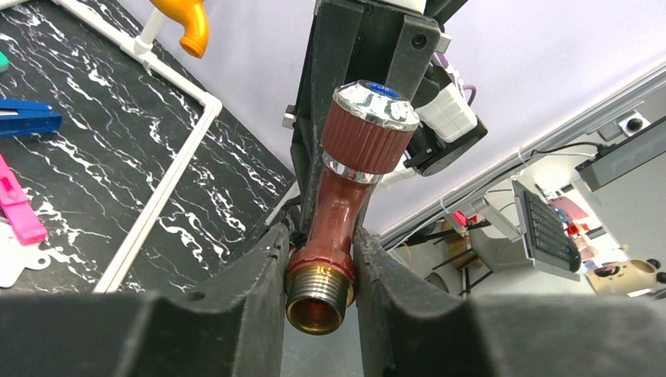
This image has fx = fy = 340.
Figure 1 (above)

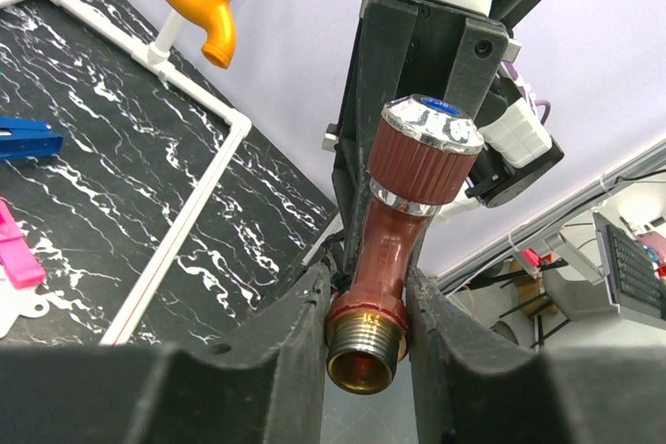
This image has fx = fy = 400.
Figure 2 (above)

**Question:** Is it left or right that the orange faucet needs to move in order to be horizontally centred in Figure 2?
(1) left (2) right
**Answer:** (2)

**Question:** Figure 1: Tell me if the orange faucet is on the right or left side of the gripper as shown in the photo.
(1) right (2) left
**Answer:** (2)

